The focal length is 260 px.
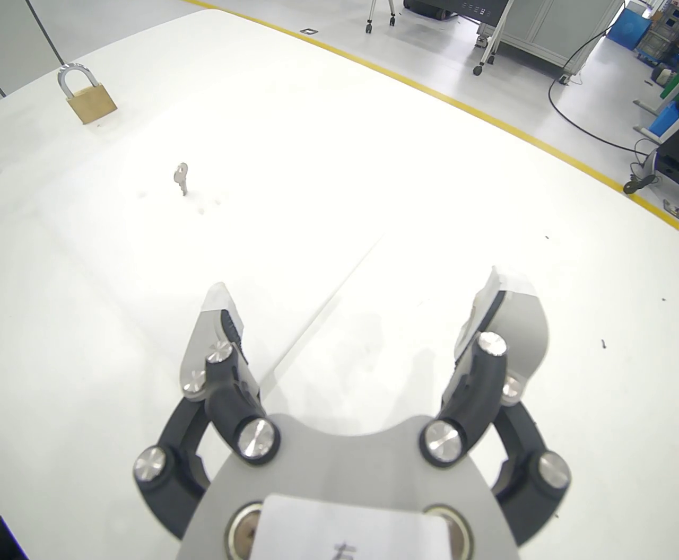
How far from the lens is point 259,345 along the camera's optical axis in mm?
184

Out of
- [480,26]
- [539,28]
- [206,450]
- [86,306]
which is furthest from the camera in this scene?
[480,26]

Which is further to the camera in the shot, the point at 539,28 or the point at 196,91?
the point at 539,28

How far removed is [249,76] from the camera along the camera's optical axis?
363 mm

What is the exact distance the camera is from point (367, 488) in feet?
0.17

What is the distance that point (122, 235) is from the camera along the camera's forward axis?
0.713 feet

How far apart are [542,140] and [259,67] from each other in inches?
78.04

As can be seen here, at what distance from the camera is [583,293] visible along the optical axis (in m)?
0.22

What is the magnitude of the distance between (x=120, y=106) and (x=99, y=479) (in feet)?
1.37

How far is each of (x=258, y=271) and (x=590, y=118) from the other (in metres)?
2.88

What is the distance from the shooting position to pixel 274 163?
10.63 inches

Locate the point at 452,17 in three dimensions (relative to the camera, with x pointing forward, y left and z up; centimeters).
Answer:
(272.0, -131.9, 296.7)

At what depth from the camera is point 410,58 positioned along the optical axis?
6.651 ft

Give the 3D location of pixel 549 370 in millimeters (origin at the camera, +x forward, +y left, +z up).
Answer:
(190, -165, -79)

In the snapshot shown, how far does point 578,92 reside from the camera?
2047mm

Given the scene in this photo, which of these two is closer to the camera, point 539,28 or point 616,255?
point 616,255

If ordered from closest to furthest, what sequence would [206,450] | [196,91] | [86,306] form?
1. [206,450]
2. [86,306]
3. [196,91]

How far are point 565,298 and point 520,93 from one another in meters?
2.55

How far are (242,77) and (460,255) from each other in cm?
39.8

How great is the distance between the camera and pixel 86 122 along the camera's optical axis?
0.29 metres

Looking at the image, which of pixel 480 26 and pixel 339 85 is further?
pixel 480 26

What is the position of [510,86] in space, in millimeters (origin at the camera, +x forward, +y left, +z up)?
(1942, -1391, 1510)

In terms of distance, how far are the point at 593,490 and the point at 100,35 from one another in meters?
3.75
